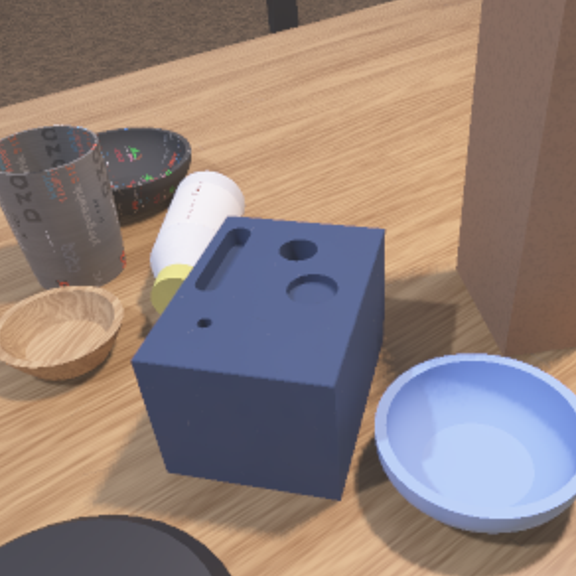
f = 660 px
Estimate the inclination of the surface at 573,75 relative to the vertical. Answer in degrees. 0
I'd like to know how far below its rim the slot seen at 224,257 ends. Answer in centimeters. 0.9
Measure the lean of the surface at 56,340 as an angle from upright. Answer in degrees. 90
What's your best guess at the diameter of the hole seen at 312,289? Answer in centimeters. 2.2
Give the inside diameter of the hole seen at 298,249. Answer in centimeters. 1.8
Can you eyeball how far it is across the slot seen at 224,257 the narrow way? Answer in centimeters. 1.2
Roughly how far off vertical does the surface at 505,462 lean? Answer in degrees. 90
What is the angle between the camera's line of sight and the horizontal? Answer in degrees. 36
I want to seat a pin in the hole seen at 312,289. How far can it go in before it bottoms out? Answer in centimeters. 0.4
